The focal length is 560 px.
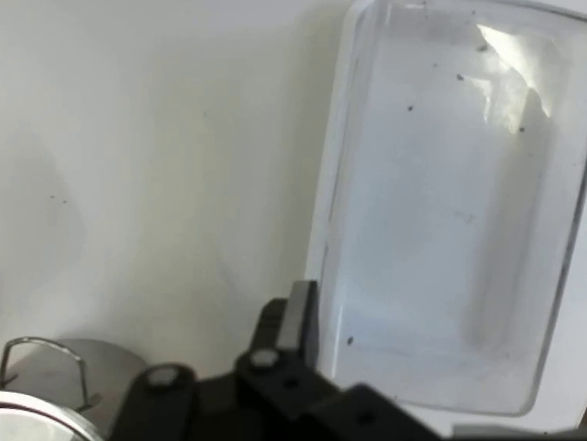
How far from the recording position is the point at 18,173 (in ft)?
0.951

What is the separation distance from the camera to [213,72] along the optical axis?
0.888 ft

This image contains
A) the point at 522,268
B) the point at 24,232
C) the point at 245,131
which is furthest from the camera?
the point at 24,232

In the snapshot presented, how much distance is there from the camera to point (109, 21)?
27.4cm

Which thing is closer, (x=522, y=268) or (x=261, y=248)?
(x=522, y=268)

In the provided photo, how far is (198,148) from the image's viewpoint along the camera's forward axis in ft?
0.906

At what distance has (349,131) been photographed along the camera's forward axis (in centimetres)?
25.3

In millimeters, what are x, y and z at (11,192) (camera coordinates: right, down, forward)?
(-134, -13, 292)

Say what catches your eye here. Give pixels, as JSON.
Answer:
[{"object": "clear rectangular cover", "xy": [456, 191]}]

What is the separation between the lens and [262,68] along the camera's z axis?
10.51 inches

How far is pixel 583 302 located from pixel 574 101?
3.67 inches

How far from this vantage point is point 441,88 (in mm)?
245

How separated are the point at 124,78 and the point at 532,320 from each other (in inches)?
8.72

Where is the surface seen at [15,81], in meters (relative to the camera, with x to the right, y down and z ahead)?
(-0.128, -0.064, 0.284)

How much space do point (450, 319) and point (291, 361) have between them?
0.163m

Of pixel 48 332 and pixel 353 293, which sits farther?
pixel 48 332

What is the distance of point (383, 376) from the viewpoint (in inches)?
10.37

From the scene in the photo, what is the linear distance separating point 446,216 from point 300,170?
2.84 inches
